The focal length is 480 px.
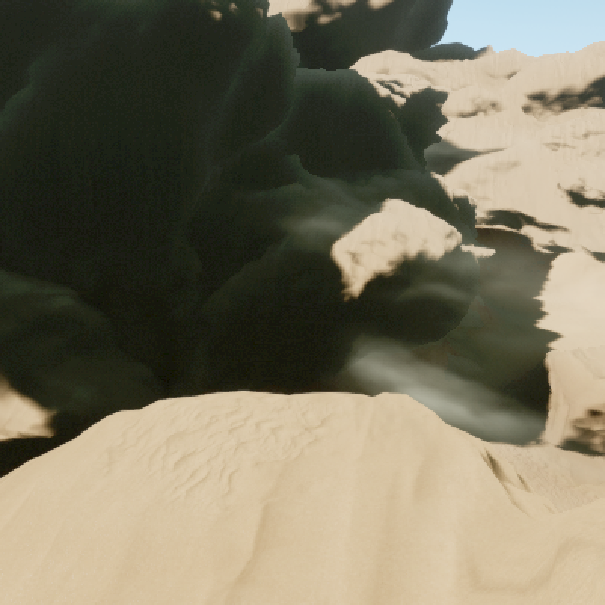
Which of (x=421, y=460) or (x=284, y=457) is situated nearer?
(x=421, y=460)

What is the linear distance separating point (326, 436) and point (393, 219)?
22.3 m

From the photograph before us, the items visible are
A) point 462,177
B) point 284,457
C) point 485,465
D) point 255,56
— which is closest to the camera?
point 485,465

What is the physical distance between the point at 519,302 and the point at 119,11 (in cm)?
4402

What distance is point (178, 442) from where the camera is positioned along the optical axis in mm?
7844

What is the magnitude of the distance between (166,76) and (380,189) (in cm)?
1959

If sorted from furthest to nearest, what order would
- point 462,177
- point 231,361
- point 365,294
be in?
point 462,177
point 231,361
point 365,294

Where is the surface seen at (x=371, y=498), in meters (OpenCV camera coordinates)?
(0.85, 2.33, 6.09)

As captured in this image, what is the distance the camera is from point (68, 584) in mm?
5983

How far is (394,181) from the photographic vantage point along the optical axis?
41.7 meters

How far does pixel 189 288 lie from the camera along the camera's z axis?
31597mm

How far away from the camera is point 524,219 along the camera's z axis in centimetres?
6138

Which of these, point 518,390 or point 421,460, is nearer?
point 421,460

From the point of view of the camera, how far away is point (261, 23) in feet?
105

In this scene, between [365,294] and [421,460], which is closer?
[421,460]

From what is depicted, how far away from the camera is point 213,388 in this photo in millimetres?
28392

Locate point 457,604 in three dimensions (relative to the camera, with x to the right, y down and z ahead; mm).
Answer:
(1318, 2514, 4346)

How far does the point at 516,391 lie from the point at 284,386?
1524cm

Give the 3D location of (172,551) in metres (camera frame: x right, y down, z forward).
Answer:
(-1.54, 2.93, 6.15)

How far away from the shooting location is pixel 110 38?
93.2 feet

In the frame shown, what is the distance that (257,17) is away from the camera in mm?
31844

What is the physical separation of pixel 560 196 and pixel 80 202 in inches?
2159

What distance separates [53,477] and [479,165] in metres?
68.8
